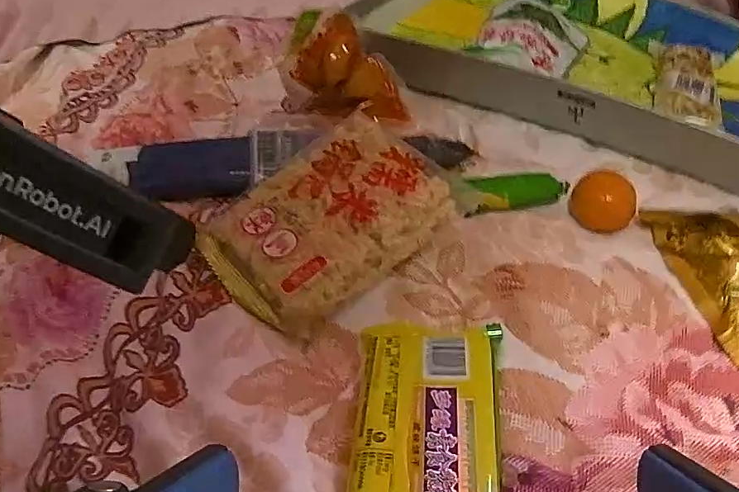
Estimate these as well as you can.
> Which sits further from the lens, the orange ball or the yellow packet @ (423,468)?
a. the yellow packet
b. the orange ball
b
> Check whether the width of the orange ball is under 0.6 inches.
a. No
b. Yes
a
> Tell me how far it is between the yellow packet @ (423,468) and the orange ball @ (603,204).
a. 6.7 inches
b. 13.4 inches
a
